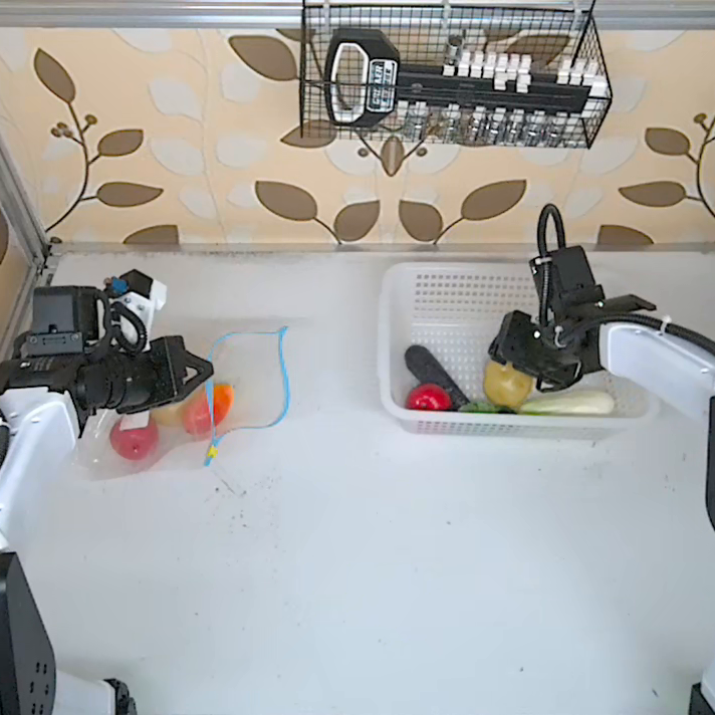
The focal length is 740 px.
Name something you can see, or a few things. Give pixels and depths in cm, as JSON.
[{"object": "dark toy eggplant", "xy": [426, 369], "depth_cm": 102.6}, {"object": "red yellow toy mango", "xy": [210, 404], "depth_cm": 84.7}, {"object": "red toy apple", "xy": [136, 443], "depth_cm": 94.9}, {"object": "red toy tomato", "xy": [429, 398], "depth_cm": 97.0}, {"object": "clear zip top bag", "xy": [248, 388], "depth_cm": 107.0}]
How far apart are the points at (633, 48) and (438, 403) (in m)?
0.541
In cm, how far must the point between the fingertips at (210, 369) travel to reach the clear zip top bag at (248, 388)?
21.8
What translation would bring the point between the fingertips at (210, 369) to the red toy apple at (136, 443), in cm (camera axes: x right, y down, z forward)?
-11.2, 10.1, 9.3
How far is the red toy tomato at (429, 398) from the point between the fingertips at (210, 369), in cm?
29.4
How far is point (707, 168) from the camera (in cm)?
113.1
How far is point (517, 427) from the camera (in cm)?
95.2
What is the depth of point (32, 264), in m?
1.262
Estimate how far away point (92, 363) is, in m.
0.713
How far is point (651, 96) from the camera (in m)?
1.041
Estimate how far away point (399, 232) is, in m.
1.237
